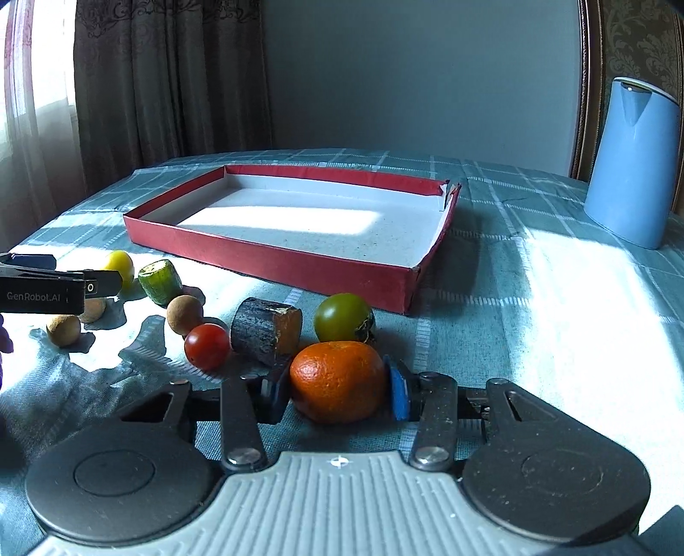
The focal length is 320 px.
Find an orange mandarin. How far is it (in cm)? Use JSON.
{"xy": [338, 381], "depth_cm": 10.9}
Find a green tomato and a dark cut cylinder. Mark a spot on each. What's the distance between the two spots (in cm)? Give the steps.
Green tomato: at (344, 317), depth ~ 16.3 cm
Dark cut cylinder: at (266, 330), depth ~ 15.3 cm
Difference in the image plane ~ 3.9 cm
Depth difference = 16.3 - 15.3 = 1.0 cm
Straight-line distance = sqrt(difference in the image plane**2 + depth difference**2) = sqrt(3.9**2 + 1.0**2) = 4.0 cm
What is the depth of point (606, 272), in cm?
23.2
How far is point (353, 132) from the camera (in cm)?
114.6
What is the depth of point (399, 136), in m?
1.07
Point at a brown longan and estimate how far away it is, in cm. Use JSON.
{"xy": [184, 314], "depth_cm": 18.4}
